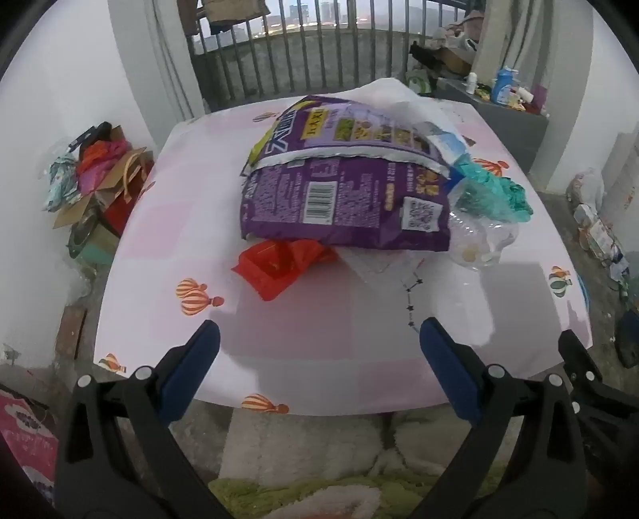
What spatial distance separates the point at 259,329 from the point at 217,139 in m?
0.397

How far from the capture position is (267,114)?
1.503ft

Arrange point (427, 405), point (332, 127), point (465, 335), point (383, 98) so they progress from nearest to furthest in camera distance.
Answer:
point (427, 405)
point (465, 335)
point (332, 127)
point (383, 98)

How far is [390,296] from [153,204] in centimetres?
37.7

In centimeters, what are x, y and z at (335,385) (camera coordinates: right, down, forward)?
(1.2, 10.1, 16.7)

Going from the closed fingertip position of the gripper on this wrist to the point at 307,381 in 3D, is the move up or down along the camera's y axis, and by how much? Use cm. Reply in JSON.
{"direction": "down", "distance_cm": 6.4}

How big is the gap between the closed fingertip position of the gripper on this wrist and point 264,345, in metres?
0.086

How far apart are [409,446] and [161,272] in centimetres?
33.2

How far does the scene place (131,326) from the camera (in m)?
0.208

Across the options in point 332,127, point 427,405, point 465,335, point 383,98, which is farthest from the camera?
point 383,98

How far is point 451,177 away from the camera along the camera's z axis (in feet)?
0.605

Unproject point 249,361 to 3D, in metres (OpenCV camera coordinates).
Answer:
(-0.059, 0.090, 0.183)

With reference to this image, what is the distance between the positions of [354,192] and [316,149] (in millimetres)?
58

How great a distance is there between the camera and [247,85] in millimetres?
1971

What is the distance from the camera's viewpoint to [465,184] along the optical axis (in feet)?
0.605

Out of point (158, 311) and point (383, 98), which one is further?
point (383, 98)

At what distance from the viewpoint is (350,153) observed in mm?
196

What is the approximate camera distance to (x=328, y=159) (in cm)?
20.5

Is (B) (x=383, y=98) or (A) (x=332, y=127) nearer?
(A) (x=332, y=127)

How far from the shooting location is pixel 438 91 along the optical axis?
968 millimetres

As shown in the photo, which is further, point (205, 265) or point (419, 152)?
point (205, 265)

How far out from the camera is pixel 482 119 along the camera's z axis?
1.381ft

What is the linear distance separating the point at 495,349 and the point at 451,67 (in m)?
1.747

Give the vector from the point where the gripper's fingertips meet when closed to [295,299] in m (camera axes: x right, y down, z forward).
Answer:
(-0.021, 0.005, 0.082)

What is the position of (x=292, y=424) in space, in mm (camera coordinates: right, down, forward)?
(-25, 154, 179)

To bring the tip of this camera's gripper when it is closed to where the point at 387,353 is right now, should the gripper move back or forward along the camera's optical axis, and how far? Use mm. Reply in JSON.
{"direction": "forward", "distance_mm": 47}

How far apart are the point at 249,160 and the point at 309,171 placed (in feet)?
0.287
